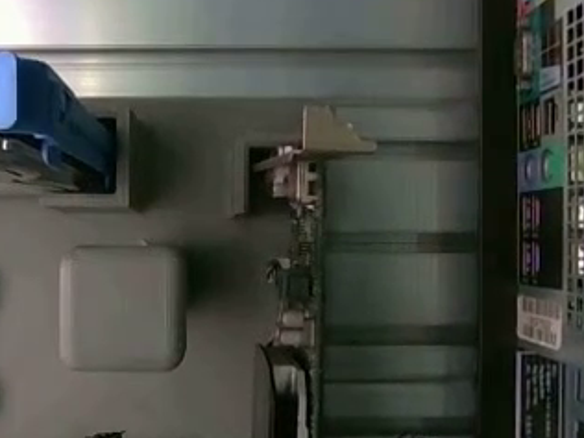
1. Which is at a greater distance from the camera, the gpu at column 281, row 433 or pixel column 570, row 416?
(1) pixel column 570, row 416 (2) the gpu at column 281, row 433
(1) pixel column 570, row 416
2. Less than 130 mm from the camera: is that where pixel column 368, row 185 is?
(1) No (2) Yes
(1) No
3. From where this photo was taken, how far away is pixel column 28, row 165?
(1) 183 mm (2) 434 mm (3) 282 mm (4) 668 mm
(1) 183 mm
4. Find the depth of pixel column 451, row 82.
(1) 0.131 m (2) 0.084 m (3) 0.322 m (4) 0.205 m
(3) 0.322 m
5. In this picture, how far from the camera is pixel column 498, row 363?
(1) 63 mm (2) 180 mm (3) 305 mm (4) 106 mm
(3) 305 mm
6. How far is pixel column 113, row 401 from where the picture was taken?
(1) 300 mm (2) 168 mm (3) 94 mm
(1) 300 mm
